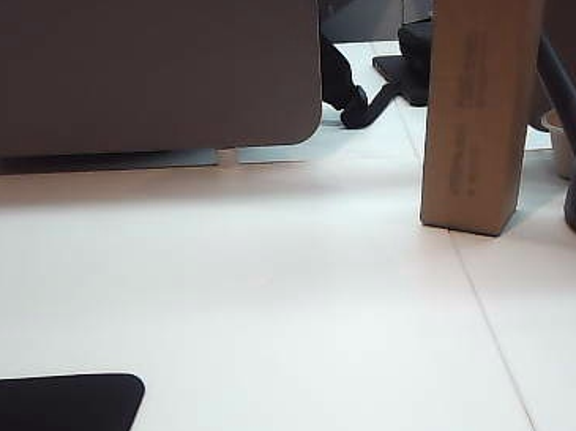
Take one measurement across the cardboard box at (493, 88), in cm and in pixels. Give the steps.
Physical size ≈ 7.1 cm
Endpoints: (432, 83), (531, 92)
Apparent size = √((531 − 432)² + (92 − 83)²) = 99 px
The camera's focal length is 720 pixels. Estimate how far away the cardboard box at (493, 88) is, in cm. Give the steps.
Depth = focal length × physical size ÷ apparent size = 720 × 7.1 ÷ 99 = 51.6 cm
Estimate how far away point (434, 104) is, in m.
0.536
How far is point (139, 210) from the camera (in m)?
0.668
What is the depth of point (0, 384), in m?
0.424
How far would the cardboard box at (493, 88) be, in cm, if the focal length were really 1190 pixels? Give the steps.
Depth = focal length × physical size ÷ apparent size = 1190 × 7.1 ÷ 99 = 85.3 cm
